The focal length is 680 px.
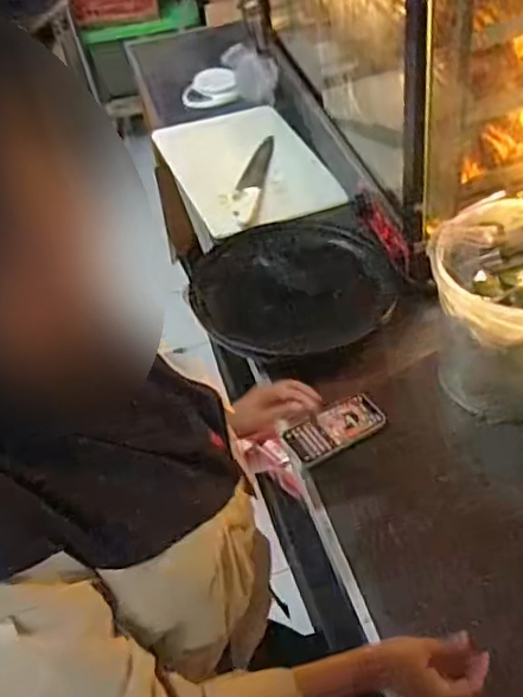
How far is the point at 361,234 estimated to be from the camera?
123.2 centimetres

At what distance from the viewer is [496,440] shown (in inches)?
37.45

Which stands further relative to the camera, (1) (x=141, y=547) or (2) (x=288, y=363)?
(2) (x=288, y=363)

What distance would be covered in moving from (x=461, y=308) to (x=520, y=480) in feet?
0.860

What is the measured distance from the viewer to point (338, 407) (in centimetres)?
101.5

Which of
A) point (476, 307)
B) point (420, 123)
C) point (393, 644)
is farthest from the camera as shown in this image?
point (420, 123)

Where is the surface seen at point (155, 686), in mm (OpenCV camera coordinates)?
(-89, 287, 556)

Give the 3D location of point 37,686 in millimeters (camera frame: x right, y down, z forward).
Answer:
(-165, 252, 497)

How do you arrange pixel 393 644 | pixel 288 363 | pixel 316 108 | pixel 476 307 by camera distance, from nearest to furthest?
pixel 393 644, pixel 476 307, pixel 288 363, pixel 316 108

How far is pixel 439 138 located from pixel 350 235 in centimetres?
27.5

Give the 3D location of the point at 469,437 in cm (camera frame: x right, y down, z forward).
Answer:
(30.4, 13.1, 95.6)

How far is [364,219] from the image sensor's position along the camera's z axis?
4.165ft

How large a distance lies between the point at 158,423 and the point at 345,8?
79.8cm

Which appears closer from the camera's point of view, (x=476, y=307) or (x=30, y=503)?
(x=30, y=503)

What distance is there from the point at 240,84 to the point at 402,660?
4.591ft

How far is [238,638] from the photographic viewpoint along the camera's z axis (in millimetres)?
773

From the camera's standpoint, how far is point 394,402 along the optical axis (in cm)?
101.1

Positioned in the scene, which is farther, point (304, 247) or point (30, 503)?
point (304, 247)

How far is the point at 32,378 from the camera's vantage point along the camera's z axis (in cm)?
55.3

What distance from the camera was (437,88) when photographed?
3.057 feet

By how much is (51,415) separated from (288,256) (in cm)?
72.8

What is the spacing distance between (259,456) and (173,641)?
1013 millimetres

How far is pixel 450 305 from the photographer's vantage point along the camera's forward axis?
2.908ft
